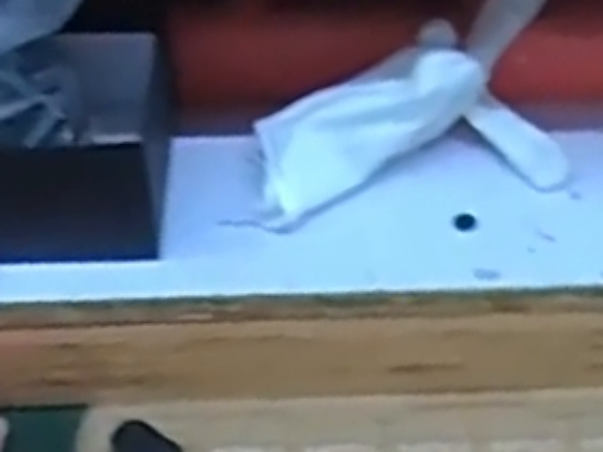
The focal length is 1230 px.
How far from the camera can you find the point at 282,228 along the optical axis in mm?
504

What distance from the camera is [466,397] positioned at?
1.656ft

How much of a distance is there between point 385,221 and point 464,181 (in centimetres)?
4.3

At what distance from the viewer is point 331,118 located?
0.51m

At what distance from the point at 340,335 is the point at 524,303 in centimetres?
7.5

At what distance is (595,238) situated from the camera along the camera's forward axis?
501 mm

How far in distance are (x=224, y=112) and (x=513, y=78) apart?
0.13m

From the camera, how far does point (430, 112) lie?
0.51m

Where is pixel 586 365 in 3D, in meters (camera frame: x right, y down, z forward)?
(0.120, 0.059, 0.507)

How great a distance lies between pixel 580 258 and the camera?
493mm

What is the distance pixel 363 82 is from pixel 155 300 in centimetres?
12.8

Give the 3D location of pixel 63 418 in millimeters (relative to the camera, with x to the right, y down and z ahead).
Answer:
(-97, 79, 513)

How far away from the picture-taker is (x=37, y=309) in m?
0.48

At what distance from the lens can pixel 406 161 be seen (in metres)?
0.54

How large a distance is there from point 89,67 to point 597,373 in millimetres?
247

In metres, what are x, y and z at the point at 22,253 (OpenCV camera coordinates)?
(-0.110, 0.011, 0.498)

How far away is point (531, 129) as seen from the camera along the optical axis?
20.96 inches

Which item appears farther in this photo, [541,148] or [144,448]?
[541,148]

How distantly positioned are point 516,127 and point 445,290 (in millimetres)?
93
